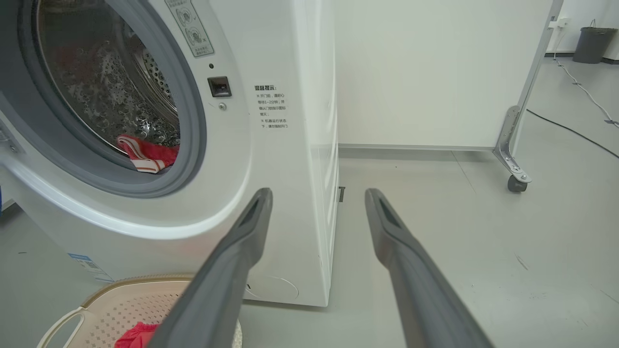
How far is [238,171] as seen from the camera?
31.9 cm

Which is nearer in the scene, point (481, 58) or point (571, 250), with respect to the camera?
point (571, 250)

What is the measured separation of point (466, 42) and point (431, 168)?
0.417m

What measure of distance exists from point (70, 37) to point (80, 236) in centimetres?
38.4

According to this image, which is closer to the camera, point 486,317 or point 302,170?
point 302,170

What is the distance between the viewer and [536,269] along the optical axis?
533 millimetres

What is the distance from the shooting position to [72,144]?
0.381 metres

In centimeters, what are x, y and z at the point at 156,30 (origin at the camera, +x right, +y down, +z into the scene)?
(-15.3, -16.4, 23.3)

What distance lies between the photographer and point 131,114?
0.606 metres

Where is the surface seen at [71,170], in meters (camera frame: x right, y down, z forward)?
(-0.377, -0.035, 0.367)

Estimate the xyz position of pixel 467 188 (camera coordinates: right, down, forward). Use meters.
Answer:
(0.538, -0.013, 0.789)

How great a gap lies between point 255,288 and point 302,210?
0.817 ft

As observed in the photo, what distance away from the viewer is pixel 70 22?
41.7cm

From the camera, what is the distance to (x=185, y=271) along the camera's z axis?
18.46 inches

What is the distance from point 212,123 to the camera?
0.936 feet

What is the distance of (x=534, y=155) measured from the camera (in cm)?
90.5

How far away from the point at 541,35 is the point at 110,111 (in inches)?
45.35

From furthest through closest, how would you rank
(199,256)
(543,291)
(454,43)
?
1. (454,43)
2. (543,291)
3. (199,256)

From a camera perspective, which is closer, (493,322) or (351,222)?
(493,322)

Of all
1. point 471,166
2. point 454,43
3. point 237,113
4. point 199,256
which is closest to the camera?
point 237,113

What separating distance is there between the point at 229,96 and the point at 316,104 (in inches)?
3.93

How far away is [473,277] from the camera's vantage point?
540mm

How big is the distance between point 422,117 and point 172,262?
33.66 inches
